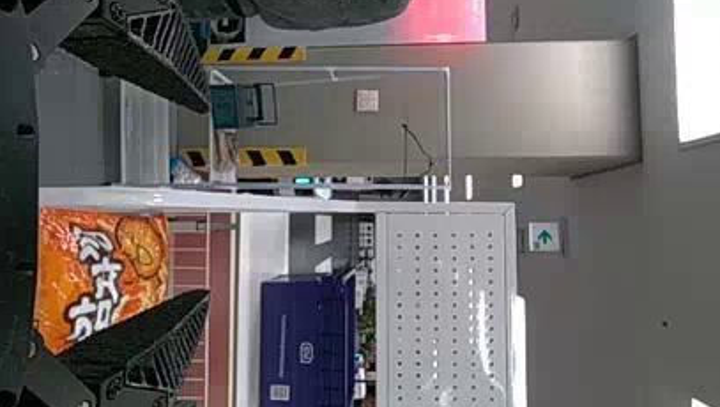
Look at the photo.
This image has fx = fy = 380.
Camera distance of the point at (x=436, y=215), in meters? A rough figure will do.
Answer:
0.52 meters.
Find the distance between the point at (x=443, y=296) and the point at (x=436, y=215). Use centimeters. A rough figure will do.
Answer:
My estimate is 11 centimeters.
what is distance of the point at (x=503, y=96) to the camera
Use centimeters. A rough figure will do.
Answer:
Looks like 219 centimeters.
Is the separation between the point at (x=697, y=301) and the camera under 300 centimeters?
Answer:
yes
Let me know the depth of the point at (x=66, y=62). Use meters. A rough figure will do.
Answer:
It's roughly 1.50 meters from the lens.
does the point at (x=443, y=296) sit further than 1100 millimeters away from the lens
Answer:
no
